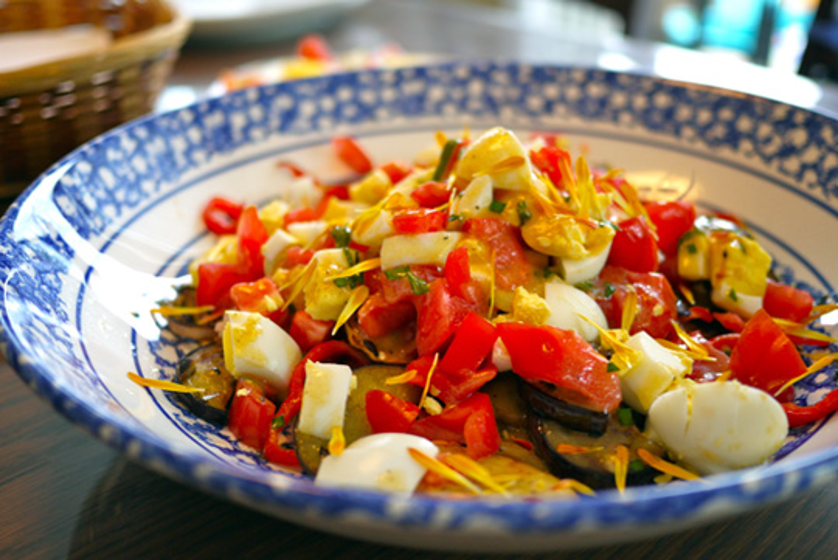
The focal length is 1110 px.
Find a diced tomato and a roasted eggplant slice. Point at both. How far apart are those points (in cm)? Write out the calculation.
Diced tomato: at (562, 363), depth ≈ 32.4 cm
Roasted eggplant slice: at (592, 452), depth ≈ 31.5 cm
Gap in the image plane ≈ 2.6 cm
Depth gap = 32.4 - 31.5 = 0.9 cm
Total distance = √(gap in the image plane² + depth gap²) = √(2.6² + 0.9²) = 2.8 cm
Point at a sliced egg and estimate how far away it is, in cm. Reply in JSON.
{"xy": [717, 425], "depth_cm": 30.5}
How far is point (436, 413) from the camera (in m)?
0.33
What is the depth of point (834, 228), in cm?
39.6
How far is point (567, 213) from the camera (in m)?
0.36
